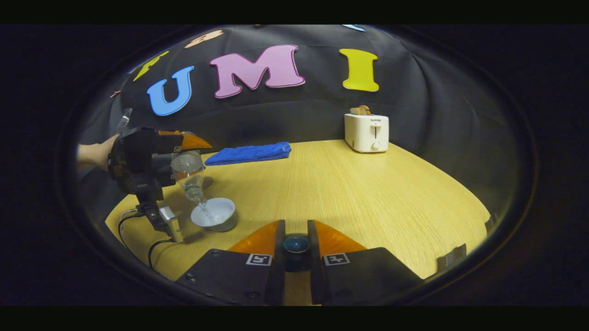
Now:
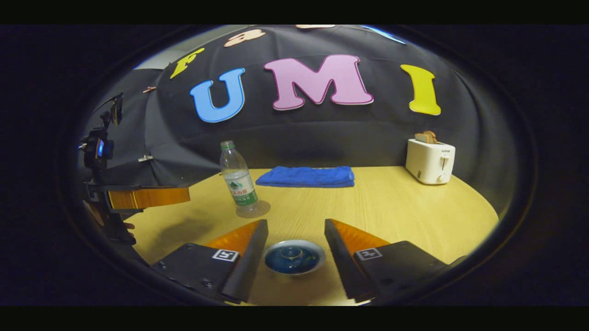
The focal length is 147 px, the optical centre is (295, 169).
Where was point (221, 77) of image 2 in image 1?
[173, 75]
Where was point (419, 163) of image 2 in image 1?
[352, 134]
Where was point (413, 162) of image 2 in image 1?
[349, 134]
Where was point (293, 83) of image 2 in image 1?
[233, 74]
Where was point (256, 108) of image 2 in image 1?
[202, 99]
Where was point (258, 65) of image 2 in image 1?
[205, 62]
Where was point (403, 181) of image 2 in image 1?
[338, 151]
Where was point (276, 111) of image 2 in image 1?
[217, 99]
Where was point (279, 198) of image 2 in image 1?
[221, 174]
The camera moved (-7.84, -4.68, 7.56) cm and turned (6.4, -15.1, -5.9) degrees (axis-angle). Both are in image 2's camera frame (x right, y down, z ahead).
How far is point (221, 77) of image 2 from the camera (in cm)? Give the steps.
In image 1: (173, 75)
Lens distortion: too large to triangulate
Depth by eye ≈ 50.4 cm
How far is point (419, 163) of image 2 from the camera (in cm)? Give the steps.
In image 1: (352, 134)
Lens distortion: too large to triangulate
Depth by eye ≈ 40.4 cm
